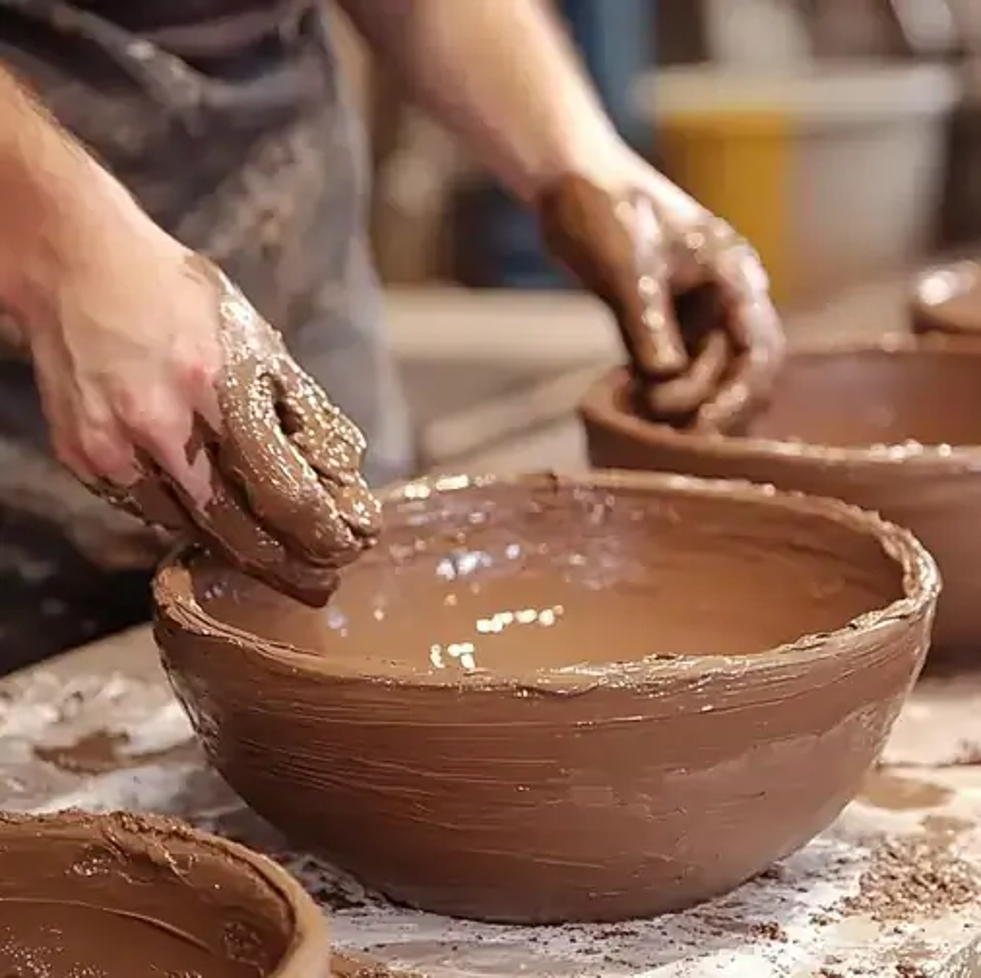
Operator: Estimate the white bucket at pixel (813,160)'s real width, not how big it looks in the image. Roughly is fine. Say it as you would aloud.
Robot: one foot
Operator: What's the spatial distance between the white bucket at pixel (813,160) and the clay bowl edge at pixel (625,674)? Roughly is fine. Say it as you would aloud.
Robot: six feet
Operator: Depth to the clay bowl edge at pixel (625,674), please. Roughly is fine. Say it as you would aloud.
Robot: three feet
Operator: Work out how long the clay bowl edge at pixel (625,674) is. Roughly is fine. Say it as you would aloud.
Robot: one foot
